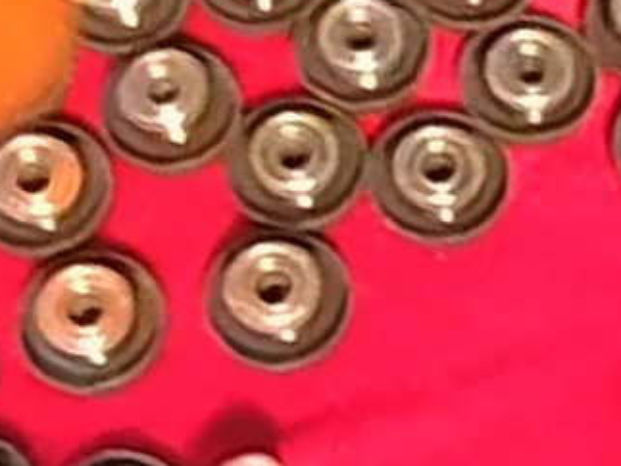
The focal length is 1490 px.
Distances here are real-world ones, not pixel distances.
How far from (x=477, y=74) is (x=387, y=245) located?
4.8 cm

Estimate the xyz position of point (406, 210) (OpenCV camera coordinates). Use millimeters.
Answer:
(22, -5, 347)

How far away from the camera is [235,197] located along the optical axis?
35.4cm

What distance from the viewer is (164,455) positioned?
0.332m

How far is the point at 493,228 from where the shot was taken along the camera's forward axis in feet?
1.128

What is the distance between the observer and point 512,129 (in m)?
0.355

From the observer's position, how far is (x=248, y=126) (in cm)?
36.1

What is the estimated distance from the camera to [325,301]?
340 millimetres

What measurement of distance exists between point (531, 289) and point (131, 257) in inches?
3.65

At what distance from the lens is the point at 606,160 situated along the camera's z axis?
35.1cm

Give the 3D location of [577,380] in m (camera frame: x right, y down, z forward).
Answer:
(0.060, 0.033, 0.328)

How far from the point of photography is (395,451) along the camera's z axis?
324mm

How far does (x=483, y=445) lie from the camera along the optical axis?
1.056ft

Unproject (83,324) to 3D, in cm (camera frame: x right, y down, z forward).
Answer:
(-5.0, 2.0, 33.6)

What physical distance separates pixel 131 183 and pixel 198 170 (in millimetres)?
16
